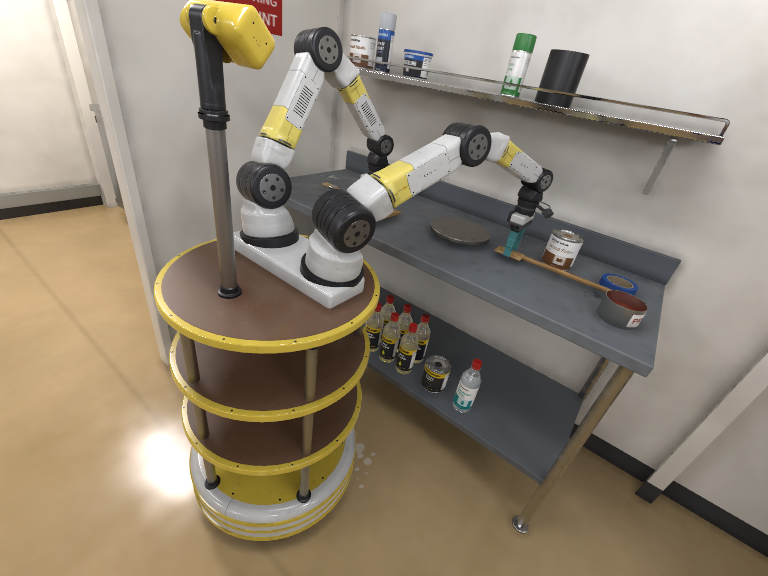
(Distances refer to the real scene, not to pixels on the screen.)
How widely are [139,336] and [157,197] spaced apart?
91.2 centimetres

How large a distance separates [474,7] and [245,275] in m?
1.354

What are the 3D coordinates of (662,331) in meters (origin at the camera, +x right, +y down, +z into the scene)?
(1.074, 0.168, 1.387)

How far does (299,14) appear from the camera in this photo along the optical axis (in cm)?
157.6

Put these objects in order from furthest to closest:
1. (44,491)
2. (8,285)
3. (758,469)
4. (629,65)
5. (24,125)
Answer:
(24,125), (8,285), (758,469), (44,491), (629,65)

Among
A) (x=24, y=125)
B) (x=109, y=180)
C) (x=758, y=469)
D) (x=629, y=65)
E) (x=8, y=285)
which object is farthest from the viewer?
(x=109, y=180)

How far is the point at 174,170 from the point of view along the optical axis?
1.443 meters

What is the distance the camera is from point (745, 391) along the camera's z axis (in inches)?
47.92

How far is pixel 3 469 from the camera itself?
1300 mm

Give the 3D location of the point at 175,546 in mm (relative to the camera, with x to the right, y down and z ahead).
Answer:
(-685, 849, 1181)

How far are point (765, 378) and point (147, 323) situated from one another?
2.733 metres

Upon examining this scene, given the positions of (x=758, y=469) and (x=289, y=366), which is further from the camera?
(x=758, y=469)

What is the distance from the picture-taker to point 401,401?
1832 millimetres

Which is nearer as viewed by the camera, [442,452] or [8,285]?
[442,452]

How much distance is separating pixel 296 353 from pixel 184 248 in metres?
0.921

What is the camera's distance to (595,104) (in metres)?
1.274

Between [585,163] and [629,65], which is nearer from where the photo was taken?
[629,65]

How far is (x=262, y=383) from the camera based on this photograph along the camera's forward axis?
3.122 ft

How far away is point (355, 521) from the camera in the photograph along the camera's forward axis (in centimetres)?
132.4

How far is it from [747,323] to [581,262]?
550 millimetres

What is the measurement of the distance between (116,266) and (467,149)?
8.477 feet

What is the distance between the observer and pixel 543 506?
1.475 m

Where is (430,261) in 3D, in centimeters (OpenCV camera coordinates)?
(15.5, -8.8, 119.9)
